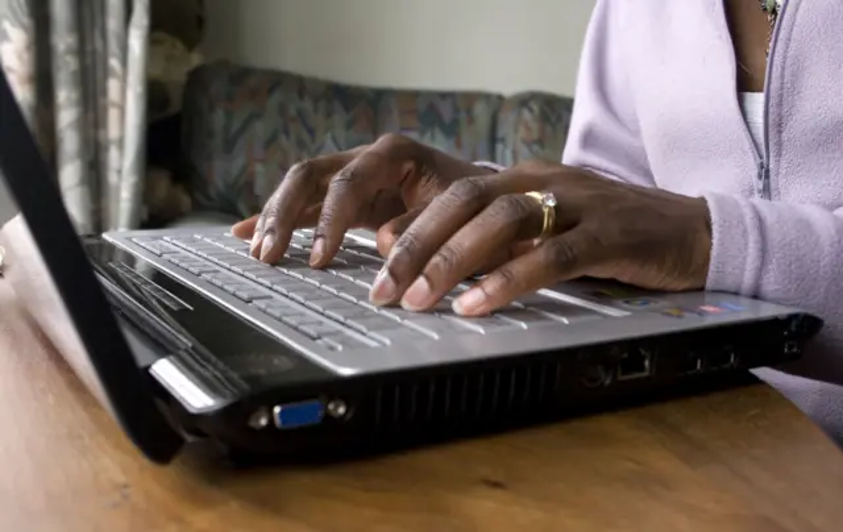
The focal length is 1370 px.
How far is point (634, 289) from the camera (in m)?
0.631
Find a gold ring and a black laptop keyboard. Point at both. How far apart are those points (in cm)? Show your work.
Gold ring: pixel (545, 211), depth ≈ 61.0 cm
Black laptop keyboard: pixel (335, 294), depth ≈ 59.1 cm
Difference across the image ≈ 10.0 cm
Depth difference = 61.0 − 59.1 = 1.9 cm
Distance = √(difference across the image² + depth difference²) = √(10.0² + 1.9²) = 10.2 cm
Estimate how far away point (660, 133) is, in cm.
87.6
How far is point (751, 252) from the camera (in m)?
0.639
